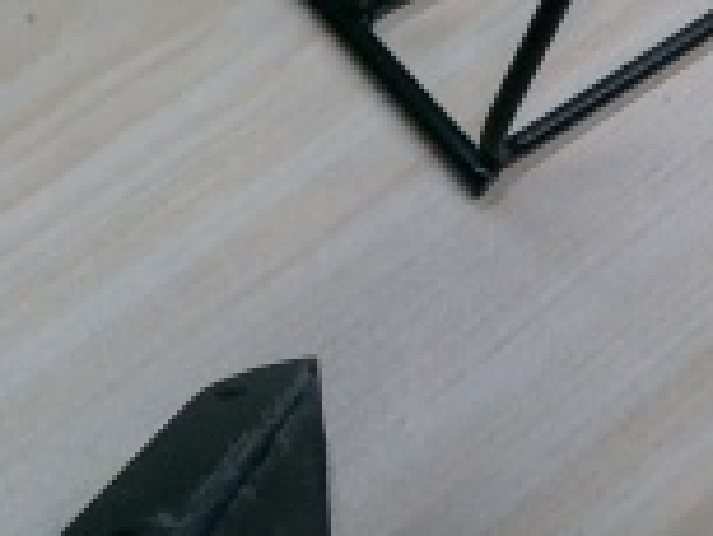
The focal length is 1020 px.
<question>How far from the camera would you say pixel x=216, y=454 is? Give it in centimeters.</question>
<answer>7.9 cm</answer>
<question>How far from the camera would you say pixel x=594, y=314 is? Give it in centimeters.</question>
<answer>13.5 cm</answer>
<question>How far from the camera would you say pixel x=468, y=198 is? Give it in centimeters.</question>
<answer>14.5 cm</answer>
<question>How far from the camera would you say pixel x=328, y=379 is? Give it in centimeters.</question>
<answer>13.4 cm</answer>
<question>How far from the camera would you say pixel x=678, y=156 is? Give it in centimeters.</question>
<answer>14.5 cm</answer>
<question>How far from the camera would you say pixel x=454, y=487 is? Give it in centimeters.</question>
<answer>12.6 cm</answer>
